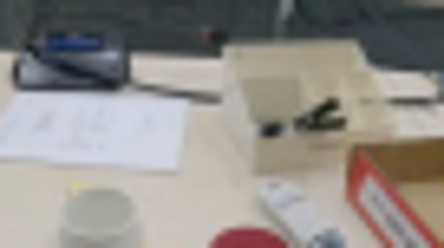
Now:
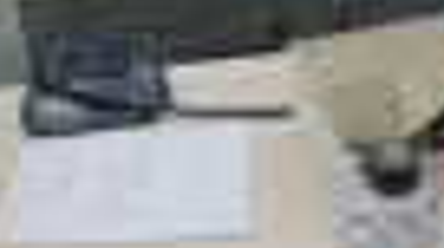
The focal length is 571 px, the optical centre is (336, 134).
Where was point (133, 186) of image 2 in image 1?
[96, 131]
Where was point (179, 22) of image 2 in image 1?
[135, 29]
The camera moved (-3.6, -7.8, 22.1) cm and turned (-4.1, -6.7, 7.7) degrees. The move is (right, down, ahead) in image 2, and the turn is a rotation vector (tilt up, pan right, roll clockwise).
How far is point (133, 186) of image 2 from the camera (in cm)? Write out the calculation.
In image 1: (96, 131)
Lens distortion: too large to triangulate
Depth by eye ≈ 60.0 cm
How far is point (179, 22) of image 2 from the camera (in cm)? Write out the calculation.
In image 1: (135, 29)
Lens distortion: too large to triangulate
Depth by eye ≈ 208.0 cm
